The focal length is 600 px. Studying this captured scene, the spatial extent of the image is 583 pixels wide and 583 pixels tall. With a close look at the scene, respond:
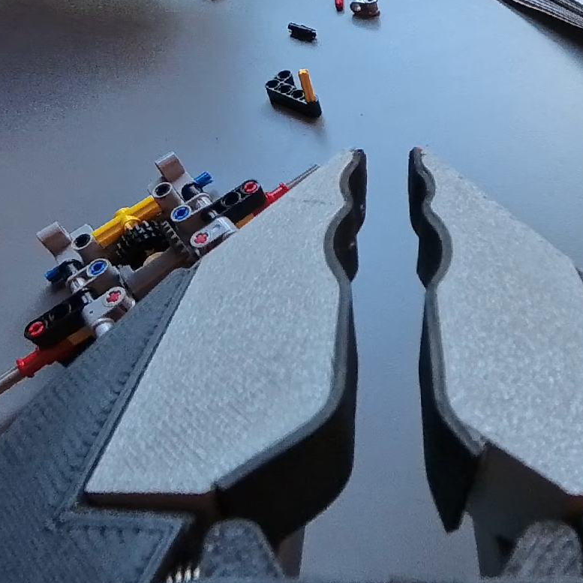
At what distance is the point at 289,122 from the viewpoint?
27.2 cm

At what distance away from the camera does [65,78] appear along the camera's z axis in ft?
1.10

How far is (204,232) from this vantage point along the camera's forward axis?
0.684 ft

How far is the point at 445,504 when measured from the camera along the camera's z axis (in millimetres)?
158

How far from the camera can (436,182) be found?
11.4 cm
